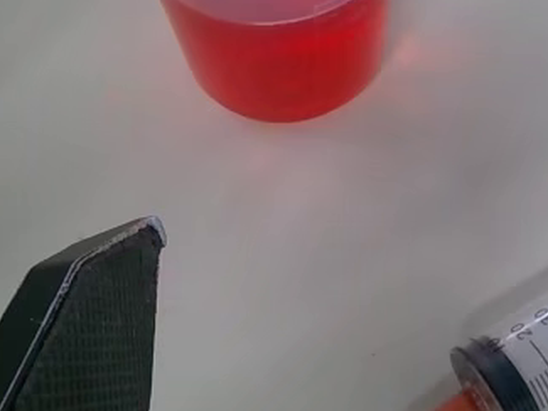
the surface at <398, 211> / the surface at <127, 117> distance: 4.5 in
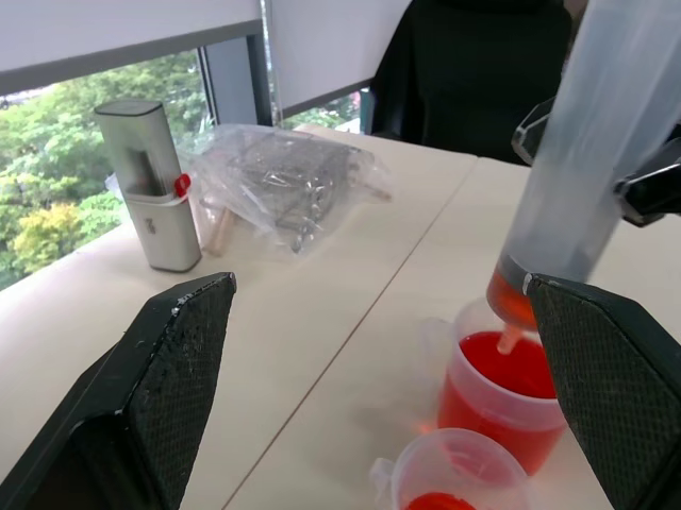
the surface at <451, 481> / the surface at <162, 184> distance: 14.3 in
